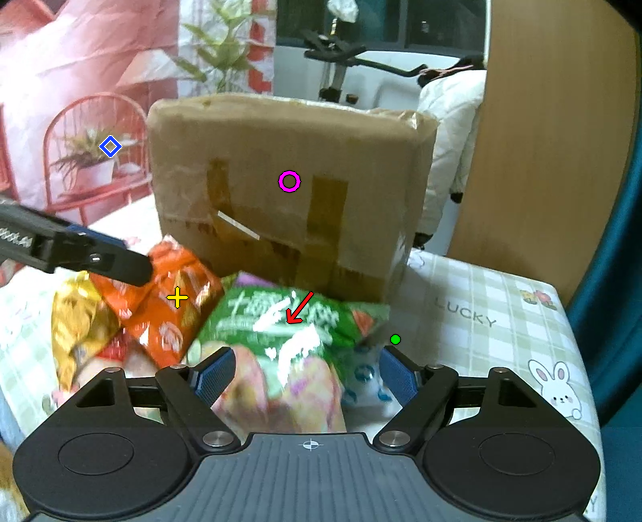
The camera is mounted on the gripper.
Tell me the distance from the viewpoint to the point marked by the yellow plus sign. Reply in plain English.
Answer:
I'd estimate 23.3 centimetres.
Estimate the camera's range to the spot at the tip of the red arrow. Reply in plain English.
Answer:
About 19.4 centimetres from the camera.
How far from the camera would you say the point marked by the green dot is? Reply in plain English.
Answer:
That's 31.7 centimetres.
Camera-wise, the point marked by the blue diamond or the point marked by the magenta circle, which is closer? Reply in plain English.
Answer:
The point marked by the magenta circle is nearer.
